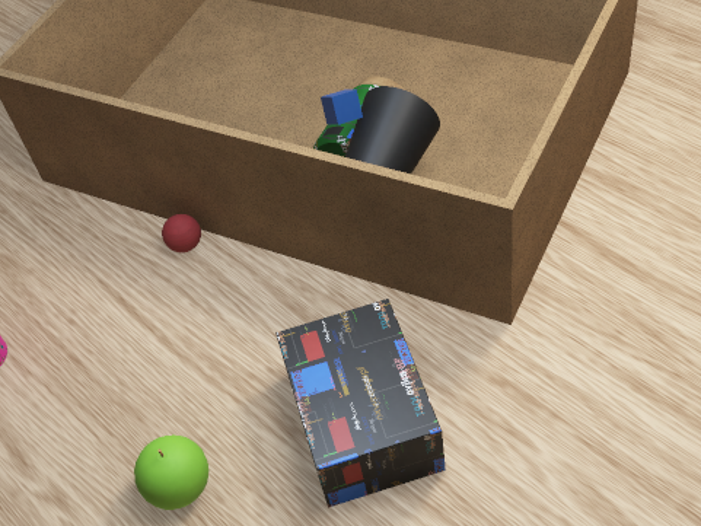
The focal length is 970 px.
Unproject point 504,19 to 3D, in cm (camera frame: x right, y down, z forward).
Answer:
(18.7, -29.5, 119.3)

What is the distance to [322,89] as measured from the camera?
1.226m

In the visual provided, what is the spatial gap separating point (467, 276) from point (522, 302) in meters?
0.080

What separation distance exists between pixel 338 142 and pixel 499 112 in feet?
0.737

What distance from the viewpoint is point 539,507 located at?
845 millimetres

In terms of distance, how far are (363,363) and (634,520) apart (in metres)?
0.267

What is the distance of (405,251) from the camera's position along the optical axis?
3.136 feet

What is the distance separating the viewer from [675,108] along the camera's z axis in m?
1.134

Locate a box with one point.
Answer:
[362,402]

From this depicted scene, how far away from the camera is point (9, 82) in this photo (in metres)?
1.051

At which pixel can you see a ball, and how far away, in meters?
[181, 233], 1.053 meters

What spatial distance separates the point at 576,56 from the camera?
3.891ft

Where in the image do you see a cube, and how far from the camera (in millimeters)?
(341,107), 986 millimeters

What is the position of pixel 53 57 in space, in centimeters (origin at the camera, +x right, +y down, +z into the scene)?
(-34.5, -23.8, 113.1)

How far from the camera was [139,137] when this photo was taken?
1.018 meters

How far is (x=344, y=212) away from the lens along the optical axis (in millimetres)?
953
